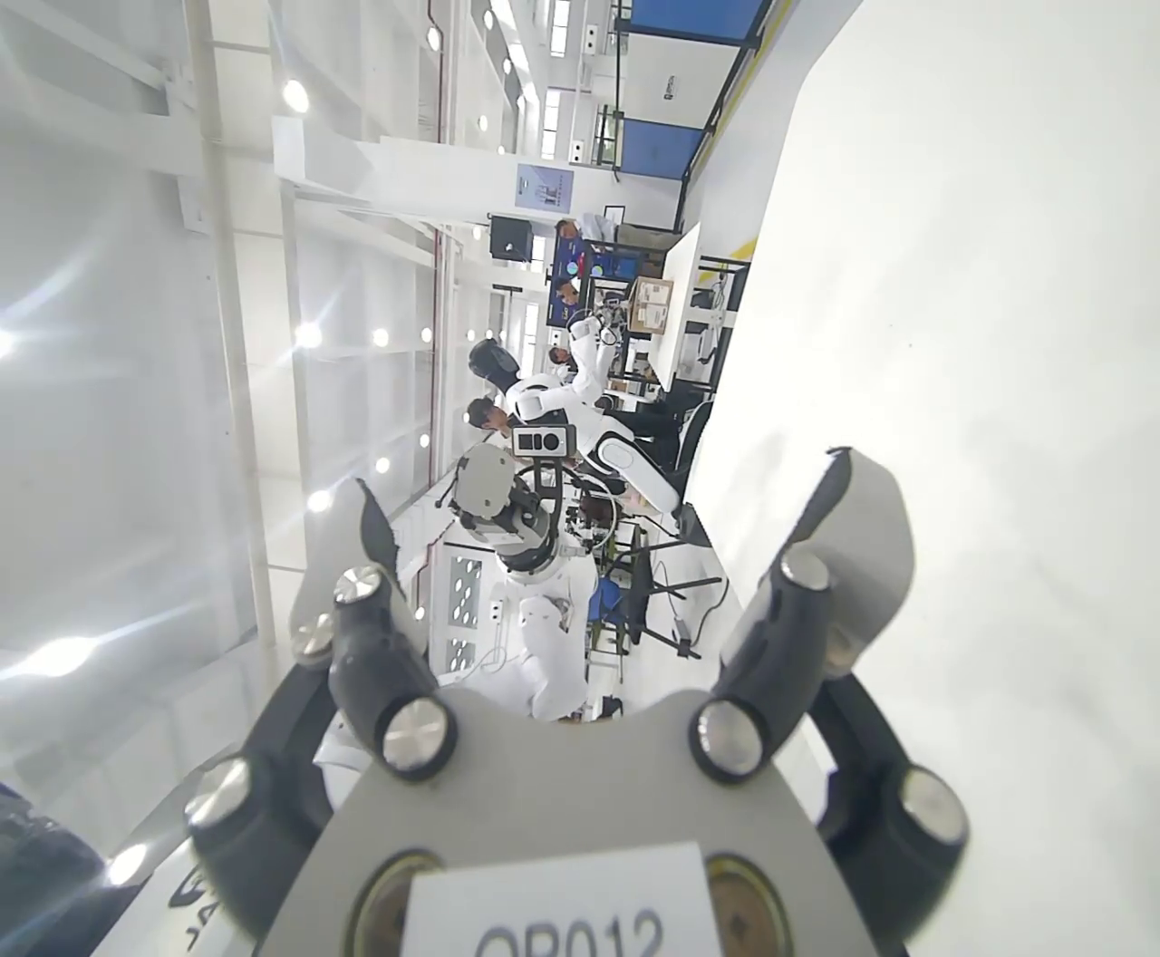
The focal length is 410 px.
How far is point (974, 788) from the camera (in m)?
0.173
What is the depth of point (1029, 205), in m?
0.191
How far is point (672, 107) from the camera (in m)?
3.606
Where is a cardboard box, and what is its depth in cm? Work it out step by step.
Position in the image: (650, 297)
Opposite edges: (645, 333), (653, 278)
Size in pixels = √((653 - 645)² + (333 - 278)²) = 56 px
Actual size ≈ 22.7 cm
Depth = focal length × actual size / size in pixels = 410 × 22.7 / 56 = 166.2 cm
